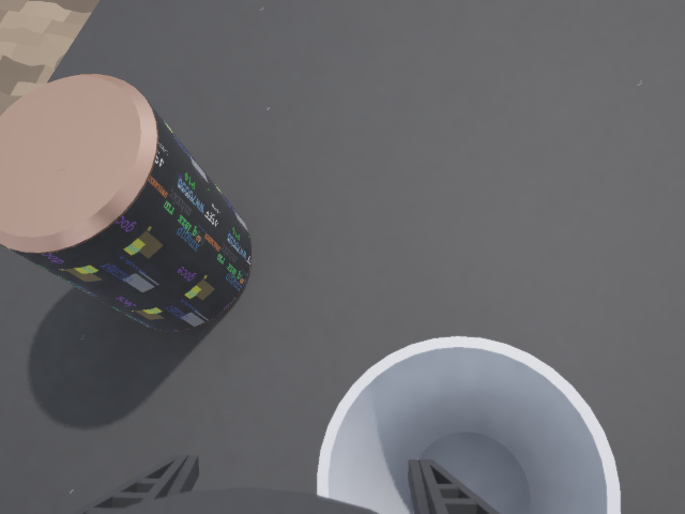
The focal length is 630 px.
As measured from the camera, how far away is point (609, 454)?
0.16 meters

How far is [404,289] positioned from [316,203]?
66mm

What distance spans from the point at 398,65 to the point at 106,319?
205 mm

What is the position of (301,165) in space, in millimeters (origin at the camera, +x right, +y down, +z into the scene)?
(-22, -48, 333)

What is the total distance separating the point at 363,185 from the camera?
0.32m

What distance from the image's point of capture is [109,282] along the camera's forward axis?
9.56 inches

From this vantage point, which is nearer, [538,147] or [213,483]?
[213,483]

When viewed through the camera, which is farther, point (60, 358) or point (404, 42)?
point (404, 42)

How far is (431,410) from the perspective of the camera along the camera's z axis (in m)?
0.23

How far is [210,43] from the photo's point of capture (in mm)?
378

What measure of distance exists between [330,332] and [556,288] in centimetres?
10.4

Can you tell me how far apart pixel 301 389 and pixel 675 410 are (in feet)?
0.51

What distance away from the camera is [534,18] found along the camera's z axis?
1.109 ft

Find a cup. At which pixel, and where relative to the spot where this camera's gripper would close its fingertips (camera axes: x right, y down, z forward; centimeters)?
(469, 432), offset (6.2, 2.2, 11.1)

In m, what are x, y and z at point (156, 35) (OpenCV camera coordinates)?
(-0.115, -0.137, 0.390)

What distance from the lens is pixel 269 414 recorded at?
0.939ft

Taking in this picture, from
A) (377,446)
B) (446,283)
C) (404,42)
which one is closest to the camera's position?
(377,446)

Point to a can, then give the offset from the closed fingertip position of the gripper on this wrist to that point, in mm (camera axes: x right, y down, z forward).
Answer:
[118,203], offset (-66, -68, 62)

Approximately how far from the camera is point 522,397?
19.5cm
